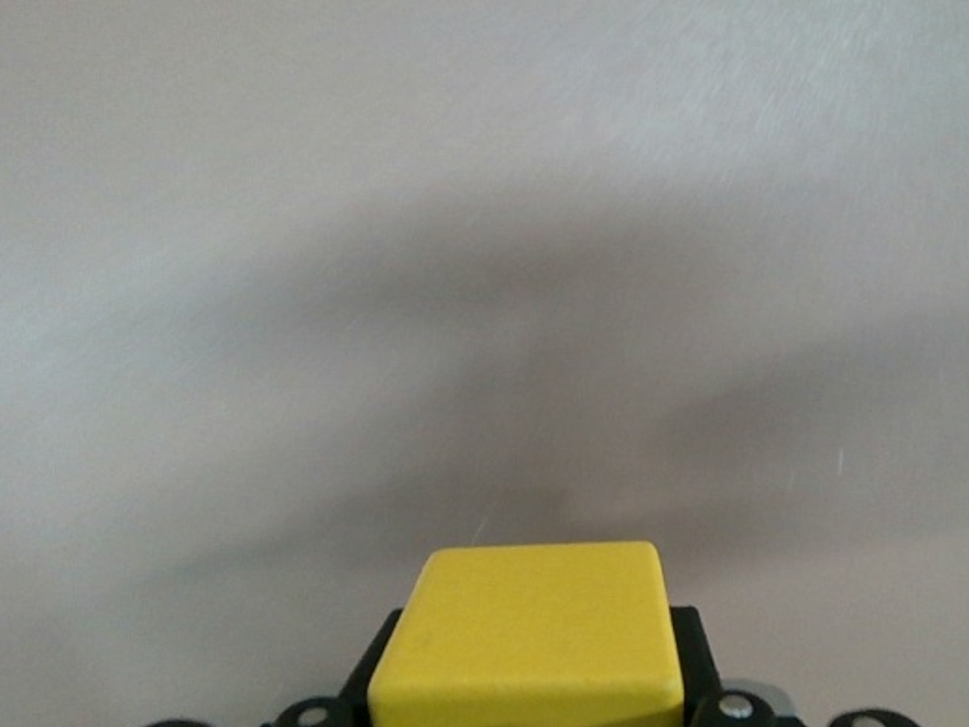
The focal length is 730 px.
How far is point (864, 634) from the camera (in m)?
0.238
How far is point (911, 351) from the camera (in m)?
0.213
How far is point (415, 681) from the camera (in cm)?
11.9
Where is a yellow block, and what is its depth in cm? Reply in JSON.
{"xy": [525, 684], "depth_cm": 11.8}
